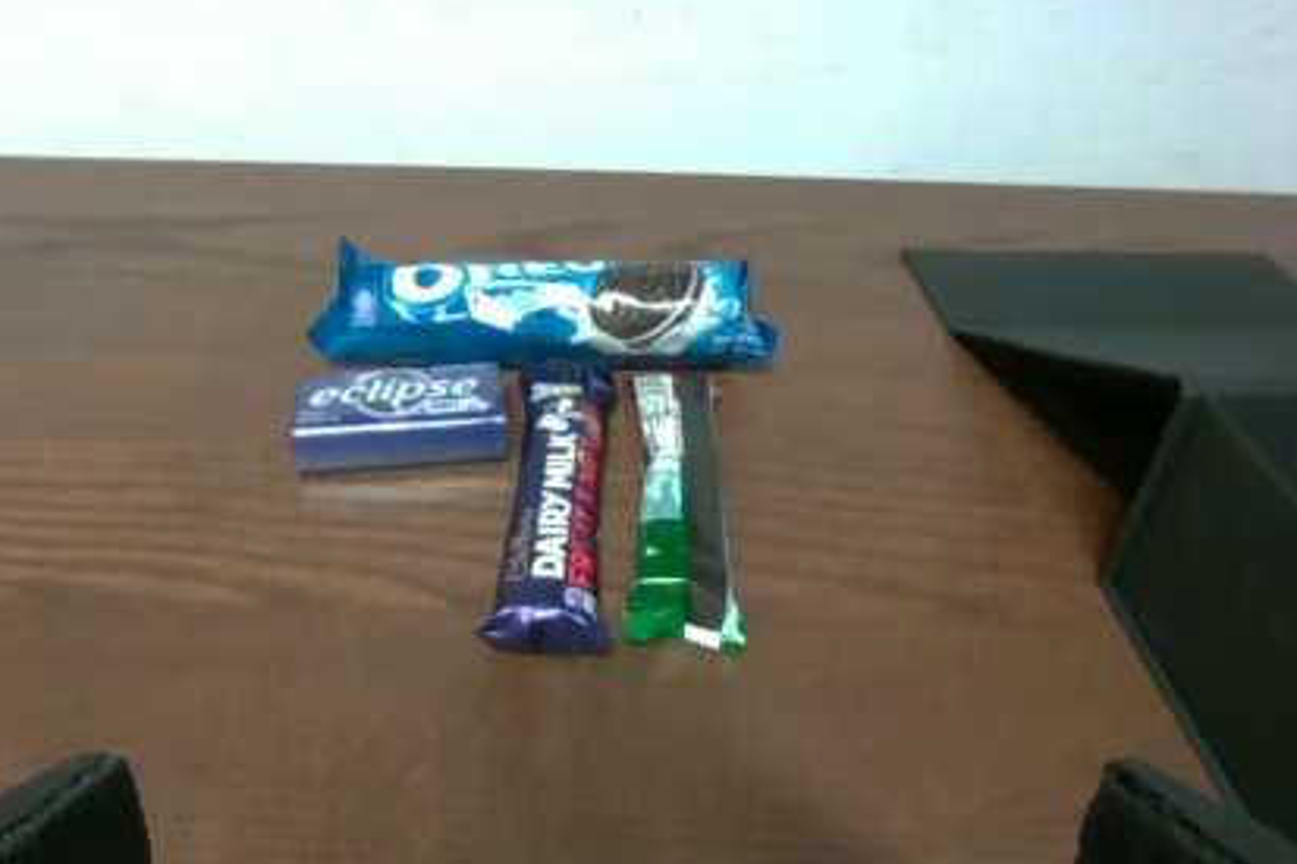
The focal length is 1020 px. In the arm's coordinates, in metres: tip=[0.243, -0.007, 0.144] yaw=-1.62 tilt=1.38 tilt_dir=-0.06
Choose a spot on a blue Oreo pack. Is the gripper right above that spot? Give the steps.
Blue Oreo pack: at (654, 312)
Going straight down, the gripper lands: below the image
Gap right in the image: about 0.025 m
Gap up in the image: about 0.305 m
Image right, in the arm's axes = (cos(yaw), sin(yaw)) = (cos(-1.62), sin(-1.62)) = (-0.049, -0.999)
Image up, in the arm's axes = (-sin(yaw), cos(yaw)) = (0.999, -0.049)
Move = gap right * image right + gap up * image up = 0.025 * (-0.049, -0.999) + 0.305 * (0.999, -0.049) = (0.303, -0.040) m
New position = tip + move = (0.243, -0.007) + (0.303, -0.040) = (0.546, -0.047) m
Length of the move = sqrt(0.303^2 + (-0.040)^2) = 0.306 m
Lined up (within 0.02 m)? 0.306 >= 0.02, so no
